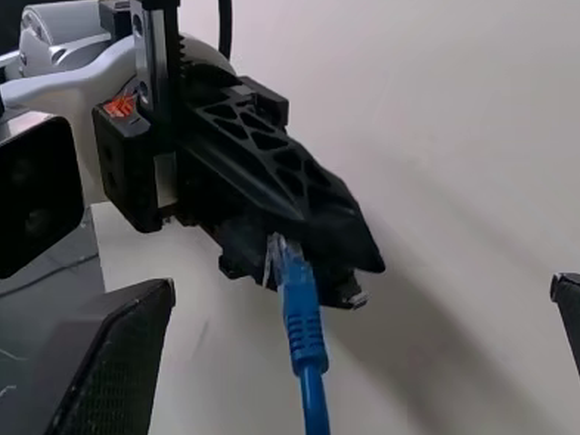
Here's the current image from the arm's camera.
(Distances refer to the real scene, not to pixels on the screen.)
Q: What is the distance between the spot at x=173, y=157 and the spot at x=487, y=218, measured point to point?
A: I'd say 0.130 m.
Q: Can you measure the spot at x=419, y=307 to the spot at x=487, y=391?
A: It comes to 0.043 m.
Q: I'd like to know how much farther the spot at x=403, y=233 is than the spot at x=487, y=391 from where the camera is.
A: My estimate is 0.060 m.
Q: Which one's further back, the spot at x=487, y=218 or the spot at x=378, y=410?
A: The spot at x=487, y=218.
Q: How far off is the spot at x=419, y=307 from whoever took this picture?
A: Estimated at 0.224 m.
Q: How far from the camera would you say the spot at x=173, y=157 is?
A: Maybe 0.196 m.
